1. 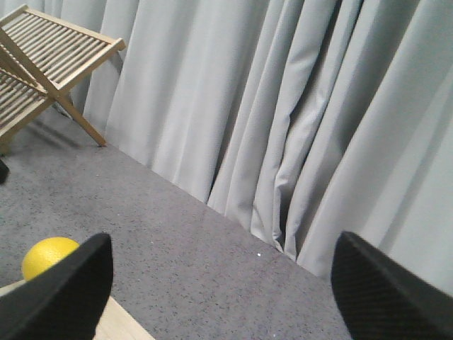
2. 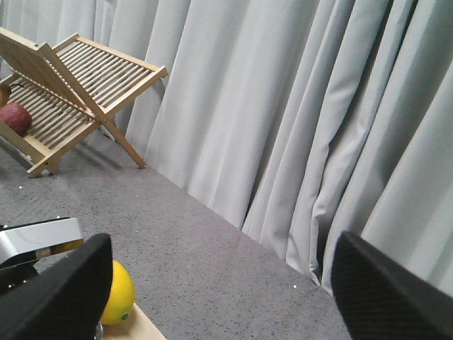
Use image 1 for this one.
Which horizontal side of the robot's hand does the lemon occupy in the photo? Left
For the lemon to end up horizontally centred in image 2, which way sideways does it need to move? Right
